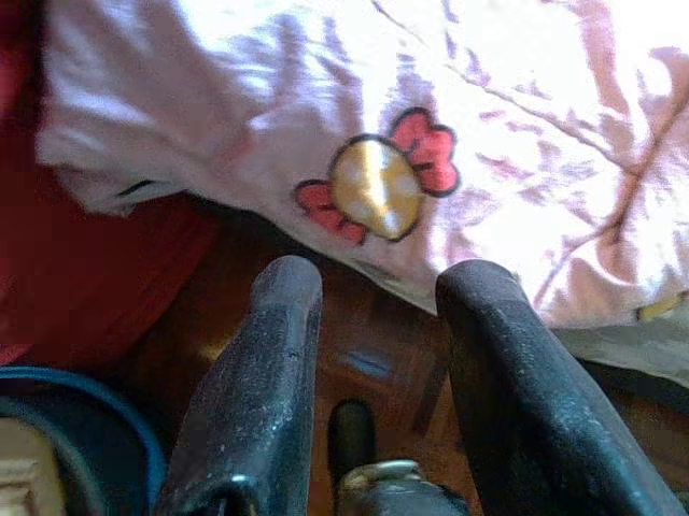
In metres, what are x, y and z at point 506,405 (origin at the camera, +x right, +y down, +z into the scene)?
(0.023, 0.022, 0.063)

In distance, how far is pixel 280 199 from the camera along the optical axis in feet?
1.014

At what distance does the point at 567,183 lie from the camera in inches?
10.51

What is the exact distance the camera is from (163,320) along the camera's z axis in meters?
0.681

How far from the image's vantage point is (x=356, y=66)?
0.843 ft

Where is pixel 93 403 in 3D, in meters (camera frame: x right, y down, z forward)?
(-0.282, 0.163, 0.478)

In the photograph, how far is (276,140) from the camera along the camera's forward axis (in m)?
0.276

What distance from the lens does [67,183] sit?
367mm

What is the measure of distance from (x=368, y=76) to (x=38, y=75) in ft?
0.771

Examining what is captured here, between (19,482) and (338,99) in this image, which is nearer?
(338,99)

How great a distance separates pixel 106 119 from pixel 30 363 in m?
0.298

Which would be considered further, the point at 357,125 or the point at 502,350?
the point at 357,125

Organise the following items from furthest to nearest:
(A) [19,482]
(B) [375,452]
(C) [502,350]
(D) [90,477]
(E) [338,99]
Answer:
(B) [375,452], (A) [19,482], (D) [90,477], (E) [338,99], (C) [502,350]

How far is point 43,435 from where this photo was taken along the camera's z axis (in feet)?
1.221

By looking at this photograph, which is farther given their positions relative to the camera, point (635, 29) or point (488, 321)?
point (635, 29)

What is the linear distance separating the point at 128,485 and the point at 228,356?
1.533 feet

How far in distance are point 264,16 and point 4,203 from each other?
251mm

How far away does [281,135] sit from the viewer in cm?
27.3

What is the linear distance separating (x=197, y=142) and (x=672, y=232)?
0.296 metres

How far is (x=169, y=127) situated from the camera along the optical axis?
0.293 meters

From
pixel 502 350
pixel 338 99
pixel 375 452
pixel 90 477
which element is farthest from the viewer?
pixel 375 452

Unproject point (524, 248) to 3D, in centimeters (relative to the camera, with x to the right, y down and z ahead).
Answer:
(11.0, -0.5, 26.9)

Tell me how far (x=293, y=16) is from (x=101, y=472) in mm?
409
